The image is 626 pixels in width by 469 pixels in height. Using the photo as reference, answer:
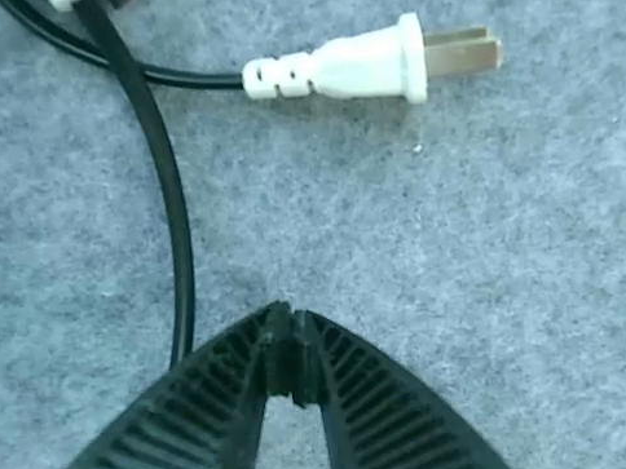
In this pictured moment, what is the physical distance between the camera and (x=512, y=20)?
0.14 m

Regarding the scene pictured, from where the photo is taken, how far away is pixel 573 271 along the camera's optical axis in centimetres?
14.6

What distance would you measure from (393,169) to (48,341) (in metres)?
0.10

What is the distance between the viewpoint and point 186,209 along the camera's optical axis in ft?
0.48

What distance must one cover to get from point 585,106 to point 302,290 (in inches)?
3.28

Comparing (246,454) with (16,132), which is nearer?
(246,454)

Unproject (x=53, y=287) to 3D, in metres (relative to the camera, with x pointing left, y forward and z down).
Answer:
(0.065, 0.150, 0.013)

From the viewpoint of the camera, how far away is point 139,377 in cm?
15.3

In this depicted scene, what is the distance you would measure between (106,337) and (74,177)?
41mm

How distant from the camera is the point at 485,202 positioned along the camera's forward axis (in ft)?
0.47

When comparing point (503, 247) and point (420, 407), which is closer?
point (420, 407)

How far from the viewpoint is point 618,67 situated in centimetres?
13.7

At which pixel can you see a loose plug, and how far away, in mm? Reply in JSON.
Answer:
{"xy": [367, 63], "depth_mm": 121}

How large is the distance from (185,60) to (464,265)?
85mm

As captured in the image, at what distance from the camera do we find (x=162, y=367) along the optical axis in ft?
0.50

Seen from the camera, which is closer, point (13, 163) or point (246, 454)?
point (246, 454)

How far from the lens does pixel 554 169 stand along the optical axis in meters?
0.14

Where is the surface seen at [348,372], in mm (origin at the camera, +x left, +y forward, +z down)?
(-7, 108, 25)
